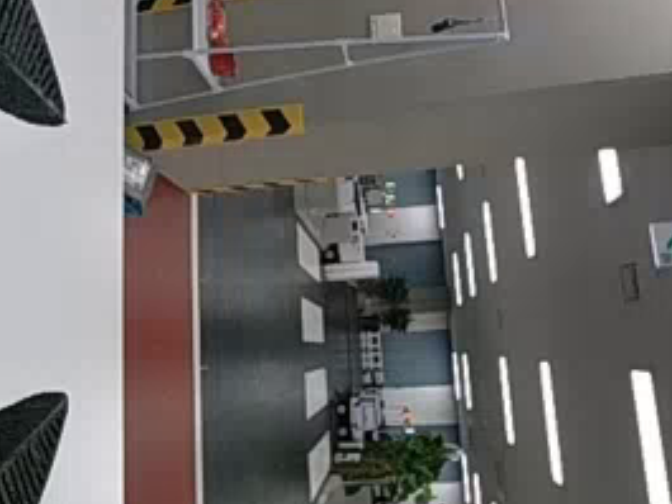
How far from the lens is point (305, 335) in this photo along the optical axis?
6719 mm

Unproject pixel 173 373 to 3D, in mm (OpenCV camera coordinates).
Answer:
(-827, 618, 2719)

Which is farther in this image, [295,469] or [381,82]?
[295,469]

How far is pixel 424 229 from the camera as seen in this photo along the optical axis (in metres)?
11.015

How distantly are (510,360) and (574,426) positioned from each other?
2.574m

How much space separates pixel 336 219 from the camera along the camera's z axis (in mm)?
8860

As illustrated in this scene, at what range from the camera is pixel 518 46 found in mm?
2176

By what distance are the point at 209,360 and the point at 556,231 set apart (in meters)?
3.715

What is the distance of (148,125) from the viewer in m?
2.304

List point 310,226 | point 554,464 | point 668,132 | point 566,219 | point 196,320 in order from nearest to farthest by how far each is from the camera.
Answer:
1. point 668,132
2. point 196,320
3. point 566,219
4. point 554,464
5. point 310,226

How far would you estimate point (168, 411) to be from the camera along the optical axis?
2.612 meters

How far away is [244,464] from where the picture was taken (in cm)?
382.2

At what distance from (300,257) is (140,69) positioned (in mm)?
4673

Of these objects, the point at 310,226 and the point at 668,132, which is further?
the point at 310,226

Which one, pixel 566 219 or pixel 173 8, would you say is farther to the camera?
pixel 566 219

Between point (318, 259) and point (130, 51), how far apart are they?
636.0cm

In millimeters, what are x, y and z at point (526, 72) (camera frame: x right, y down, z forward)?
(710, -680, 2157)

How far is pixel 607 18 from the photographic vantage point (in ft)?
7.074

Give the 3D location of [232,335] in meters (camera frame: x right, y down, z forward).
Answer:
(-0.733, 0.584, 3.788)

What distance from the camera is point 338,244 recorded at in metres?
9.262

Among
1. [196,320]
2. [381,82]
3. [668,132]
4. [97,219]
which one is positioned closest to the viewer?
[97,219]

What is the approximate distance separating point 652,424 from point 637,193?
1.463 metres

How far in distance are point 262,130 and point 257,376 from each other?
8.531 feet
